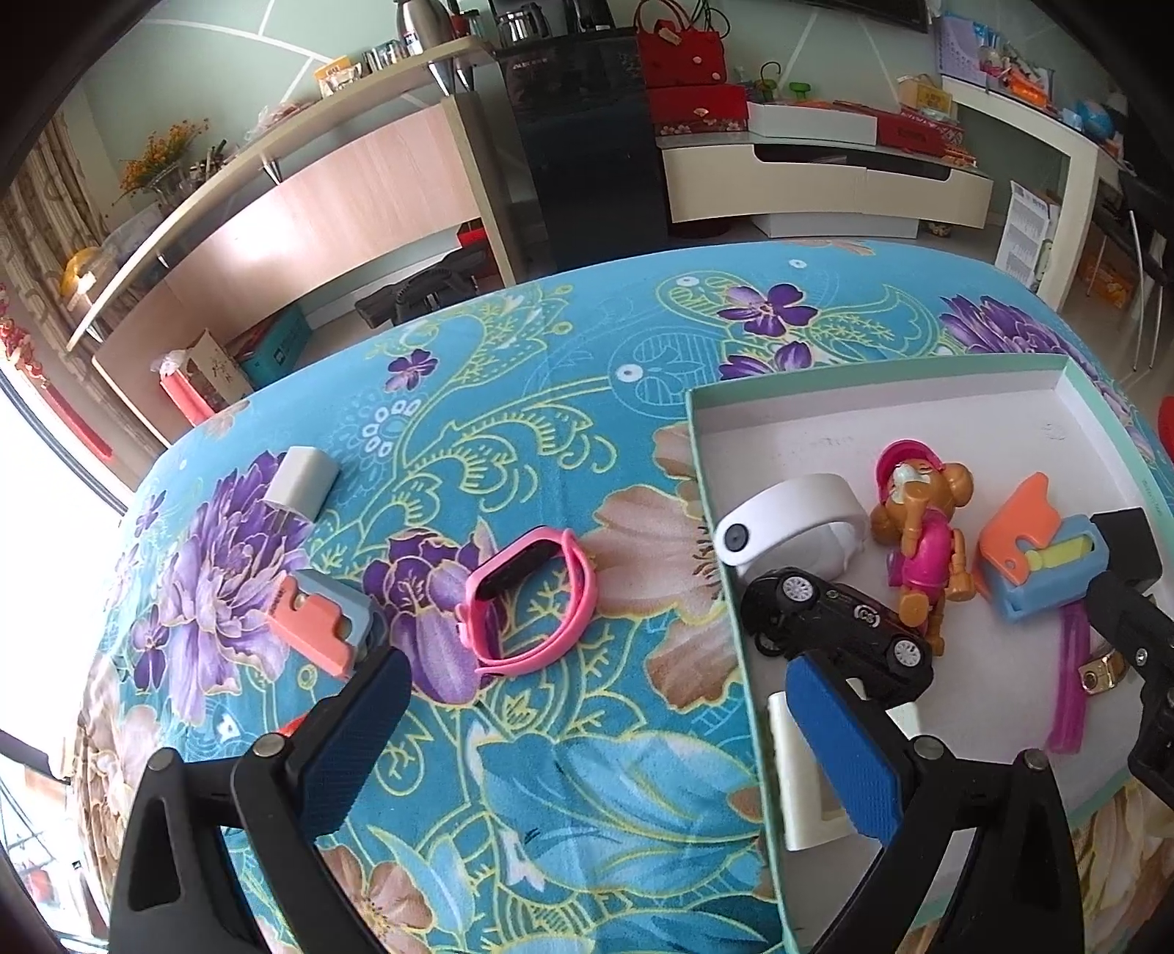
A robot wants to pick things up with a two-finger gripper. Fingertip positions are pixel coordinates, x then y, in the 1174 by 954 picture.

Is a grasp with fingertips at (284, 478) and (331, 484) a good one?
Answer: Yes

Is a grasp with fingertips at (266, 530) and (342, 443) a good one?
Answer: Yes

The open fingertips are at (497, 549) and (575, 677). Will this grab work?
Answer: Yes

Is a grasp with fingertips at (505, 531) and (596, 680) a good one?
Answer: Yes

